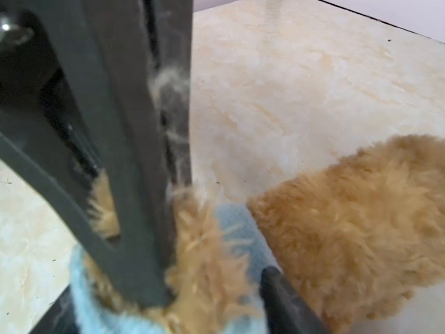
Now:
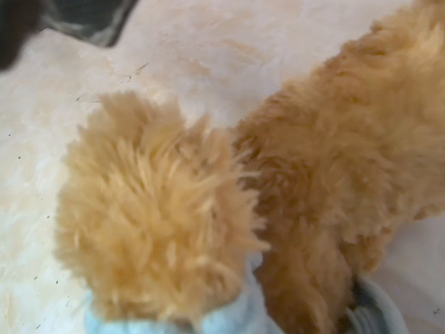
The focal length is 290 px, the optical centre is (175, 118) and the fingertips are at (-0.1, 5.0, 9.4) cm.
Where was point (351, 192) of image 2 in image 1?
[344, 269]
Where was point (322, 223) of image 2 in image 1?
[320, 290]
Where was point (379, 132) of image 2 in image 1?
[367, 226]
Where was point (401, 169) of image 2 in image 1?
[378, 258]
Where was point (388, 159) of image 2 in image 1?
[371, 248]
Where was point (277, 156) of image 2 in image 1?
[296, 227]
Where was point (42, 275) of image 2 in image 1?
[60, 259]
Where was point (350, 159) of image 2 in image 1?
[347, 241]
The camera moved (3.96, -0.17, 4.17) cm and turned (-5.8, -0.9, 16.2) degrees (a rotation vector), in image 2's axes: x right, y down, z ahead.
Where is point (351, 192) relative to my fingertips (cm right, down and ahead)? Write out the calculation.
Same point in image 1: (344, 269)
Lens distortion: small, but non-square pixels can throw off triangulation
Depth by eye ≈ 9.3 cm
Right of the camera ≈ 5.7 cm
Down from the camera ≈ 2.2 cm
Offset = (right, down, depth) − fingertips = (5.7, 2.2, 9.3) − (-0.1, 5.0, 9.4) = (5.8, -2.8, -0.1) cm
Is that point where the fingertips would close? no
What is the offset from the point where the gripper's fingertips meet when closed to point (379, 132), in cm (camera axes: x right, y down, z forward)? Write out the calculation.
Same point in image 1: (367, 226)
Lens distortion: small, but non-square pixels can throw off triangulation
Depth by eye ≈ 9.1 cm
Right of the camera = (x − centre x) × depth / focal length = (379 − 175) × 9.1 / 290 = 6.4 cm
Down from the camera = (y − centre y) × depth / focal length = (132 − 118) × 9.1 / 290 = 0.4 cm
Offset = (right, down, depth) − fingertips = (6.4, 0.4, 9.1) − (-0.1, 5.0, 9.4) = (6.5, -4.6, -0.3) cm
Is that point where the fingertips would close? no
